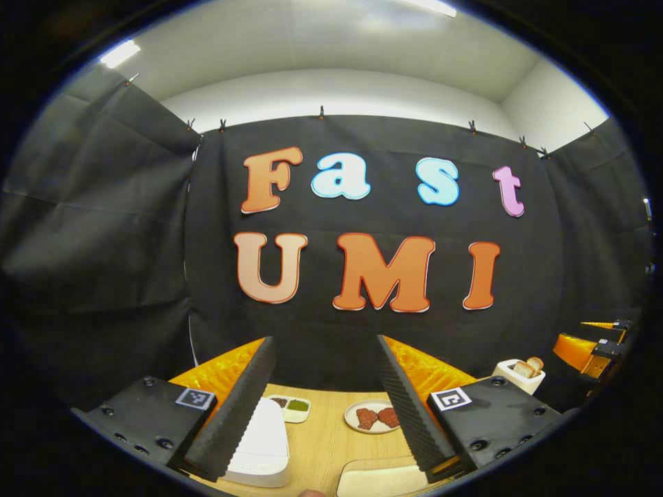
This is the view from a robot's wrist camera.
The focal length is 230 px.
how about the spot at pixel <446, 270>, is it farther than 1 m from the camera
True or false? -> False.
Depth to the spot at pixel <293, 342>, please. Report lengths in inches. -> 30.8 in.
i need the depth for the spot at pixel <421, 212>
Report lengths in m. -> 0.780 m.
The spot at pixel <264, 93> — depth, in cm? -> 104.3 cm.
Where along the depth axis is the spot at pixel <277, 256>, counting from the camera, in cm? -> 83.1 cm.
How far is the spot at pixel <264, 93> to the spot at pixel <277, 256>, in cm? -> 121.2 cm.
